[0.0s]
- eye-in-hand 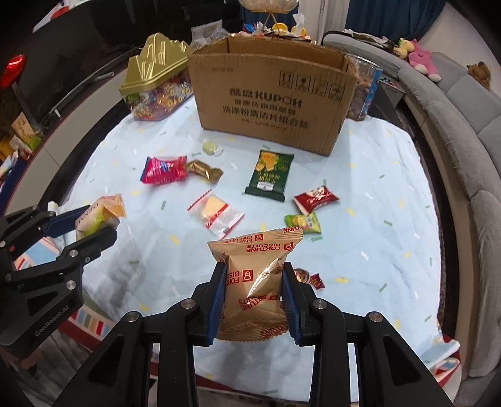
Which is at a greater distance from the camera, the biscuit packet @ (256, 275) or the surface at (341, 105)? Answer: surface at (341, 105)
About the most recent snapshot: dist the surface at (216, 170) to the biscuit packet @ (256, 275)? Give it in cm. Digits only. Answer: 20
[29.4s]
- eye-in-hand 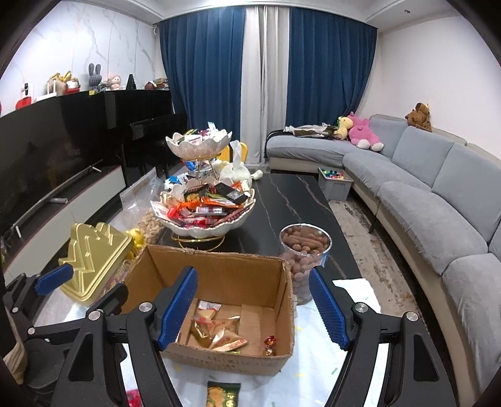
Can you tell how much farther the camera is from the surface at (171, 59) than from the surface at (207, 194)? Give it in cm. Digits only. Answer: 130
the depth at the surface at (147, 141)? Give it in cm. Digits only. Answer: 159
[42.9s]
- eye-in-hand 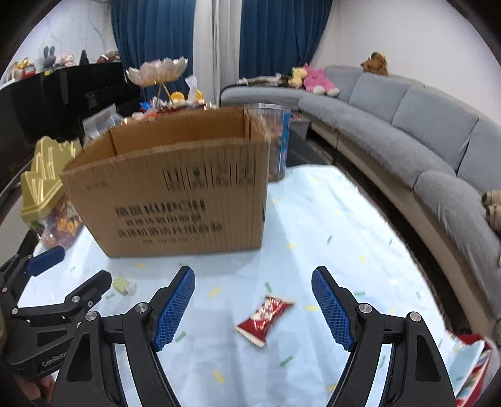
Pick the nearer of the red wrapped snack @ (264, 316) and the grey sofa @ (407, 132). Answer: red wrapped snack
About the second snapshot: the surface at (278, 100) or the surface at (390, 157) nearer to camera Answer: surface at (390, 157)
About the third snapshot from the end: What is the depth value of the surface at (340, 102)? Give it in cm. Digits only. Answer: 19
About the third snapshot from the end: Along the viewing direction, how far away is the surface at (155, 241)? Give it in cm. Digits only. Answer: 22
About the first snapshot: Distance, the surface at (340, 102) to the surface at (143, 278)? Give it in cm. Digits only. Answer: 33
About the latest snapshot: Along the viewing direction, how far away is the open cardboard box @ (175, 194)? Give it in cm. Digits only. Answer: 17
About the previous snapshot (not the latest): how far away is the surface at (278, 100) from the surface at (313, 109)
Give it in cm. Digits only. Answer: 46
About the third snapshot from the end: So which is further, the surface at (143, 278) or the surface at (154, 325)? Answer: surface at (143, 278)
